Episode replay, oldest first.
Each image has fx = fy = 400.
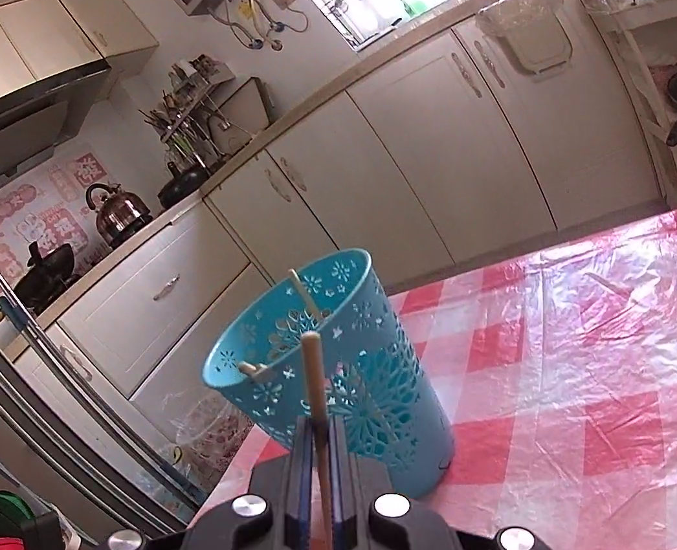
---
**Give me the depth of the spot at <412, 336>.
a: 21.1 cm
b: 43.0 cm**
b

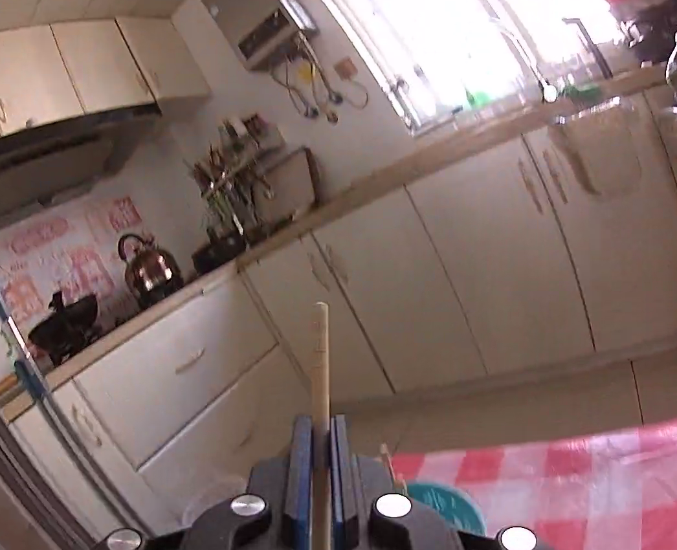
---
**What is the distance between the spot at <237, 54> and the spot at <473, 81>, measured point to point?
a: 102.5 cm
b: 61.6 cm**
a

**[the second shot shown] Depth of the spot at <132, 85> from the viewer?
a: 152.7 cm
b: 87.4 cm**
a

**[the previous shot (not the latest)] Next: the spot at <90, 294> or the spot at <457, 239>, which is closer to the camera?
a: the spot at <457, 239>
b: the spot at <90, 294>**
b

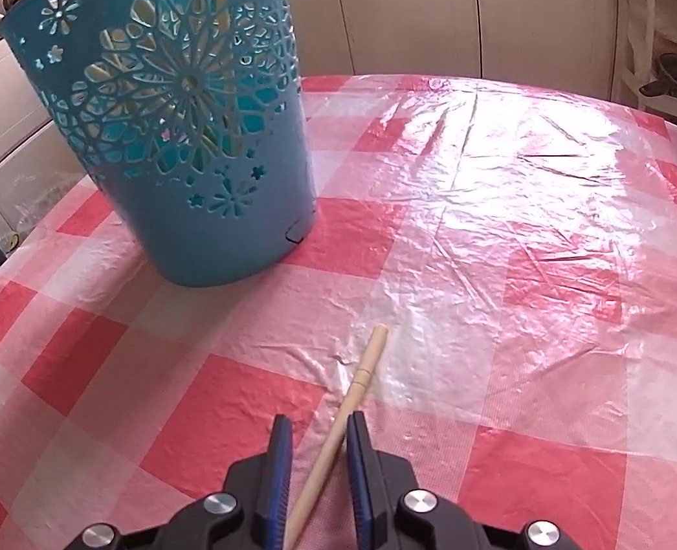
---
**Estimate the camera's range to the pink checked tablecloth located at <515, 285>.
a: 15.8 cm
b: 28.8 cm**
a

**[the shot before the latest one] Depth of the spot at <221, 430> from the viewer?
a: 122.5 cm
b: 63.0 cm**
a

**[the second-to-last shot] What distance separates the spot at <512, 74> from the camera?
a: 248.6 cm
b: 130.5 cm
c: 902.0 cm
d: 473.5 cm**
b

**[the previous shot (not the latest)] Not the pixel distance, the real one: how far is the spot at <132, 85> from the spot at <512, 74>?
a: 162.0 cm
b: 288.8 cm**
a

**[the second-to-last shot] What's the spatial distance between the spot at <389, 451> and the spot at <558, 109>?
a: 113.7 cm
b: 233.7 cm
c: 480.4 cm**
a

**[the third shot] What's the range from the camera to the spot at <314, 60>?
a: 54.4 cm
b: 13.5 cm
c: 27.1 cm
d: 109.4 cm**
d

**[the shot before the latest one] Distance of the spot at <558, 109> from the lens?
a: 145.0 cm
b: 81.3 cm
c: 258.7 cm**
b

